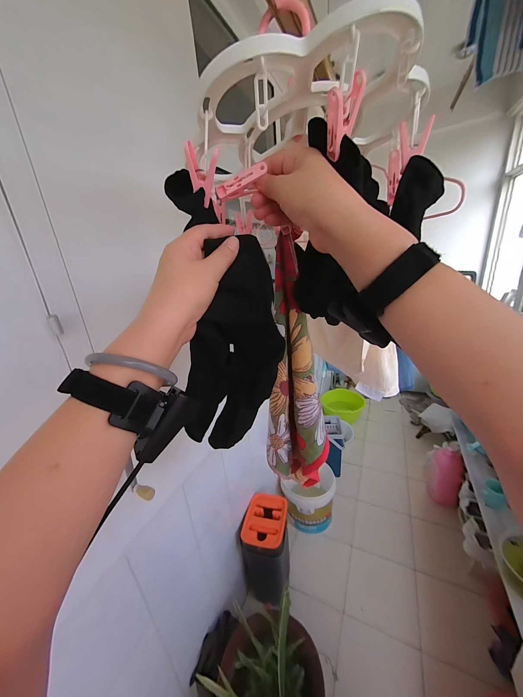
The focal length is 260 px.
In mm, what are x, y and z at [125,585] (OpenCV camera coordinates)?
(-315, 552, 594)

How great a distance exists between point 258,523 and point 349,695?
66.3 centimetres

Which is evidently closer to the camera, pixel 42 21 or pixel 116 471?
pixel 116 471

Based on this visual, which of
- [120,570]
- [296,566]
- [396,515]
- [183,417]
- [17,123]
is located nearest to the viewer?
[183,417]

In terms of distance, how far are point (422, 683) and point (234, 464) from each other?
1.115 metres

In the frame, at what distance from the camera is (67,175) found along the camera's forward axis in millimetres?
414

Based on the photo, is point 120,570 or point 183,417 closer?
point 183,417

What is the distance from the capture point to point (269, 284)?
28.0 centimetres

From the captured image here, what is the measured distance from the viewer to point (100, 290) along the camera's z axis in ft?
1.570

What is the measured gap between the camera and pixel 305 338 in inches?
15.51

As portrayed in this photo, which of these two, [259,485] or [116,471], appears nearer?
[116,471]

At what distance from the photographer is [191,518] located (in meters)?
0.802

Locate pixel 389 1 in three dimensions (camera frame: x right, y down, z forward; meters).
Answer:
(0.081, -0.221, 0.163)

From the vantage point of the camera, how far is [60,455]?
167 mm

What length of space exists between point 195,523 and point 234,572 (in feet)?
1.774

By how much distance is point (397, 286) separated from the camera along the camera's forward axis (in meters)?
0.196

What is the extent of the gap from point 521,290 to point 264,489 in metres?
2.379

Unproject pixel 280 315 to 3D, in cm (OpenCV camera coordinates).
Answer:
(2.9, -5.1, 38.8)

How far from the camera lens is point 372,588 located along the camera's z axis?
1.263 meters

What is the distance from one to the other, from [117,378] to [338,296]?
0.688 feet

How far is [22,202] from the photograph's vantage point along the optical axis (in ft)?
1.207

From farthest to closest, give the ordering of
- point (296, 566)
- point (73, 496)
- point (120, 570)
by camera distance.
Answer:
point (296, 566)
point (120, 570)
point (73, 496)

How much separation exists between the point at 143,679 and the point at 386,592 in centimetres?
114.0
